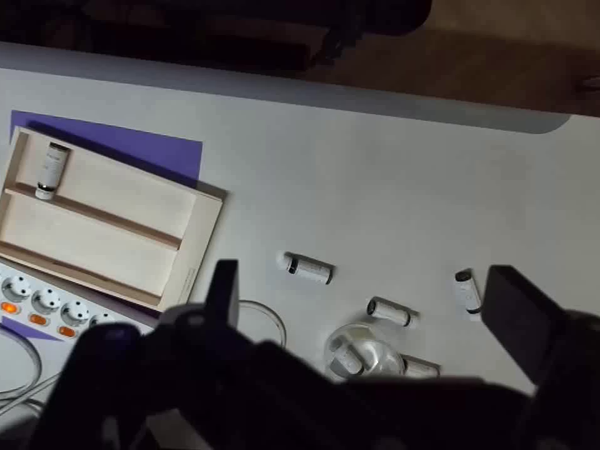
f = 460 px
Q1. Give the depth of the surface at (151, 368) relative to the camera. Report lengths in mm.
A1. 109 mm.

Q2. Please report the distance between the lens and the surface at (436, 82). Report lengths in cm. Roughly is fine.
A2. 151 cm.

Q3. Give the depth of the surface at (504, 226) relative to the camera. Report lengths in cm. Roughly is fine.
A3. 72 cm.

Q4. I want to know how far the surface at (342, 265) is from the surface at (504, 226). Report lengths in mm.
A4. 256 mm.

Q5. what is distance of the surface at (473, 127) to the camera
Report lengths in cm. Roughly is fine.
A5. 68 cm.

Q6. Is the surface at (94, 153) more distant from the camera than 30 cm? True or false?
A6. True.

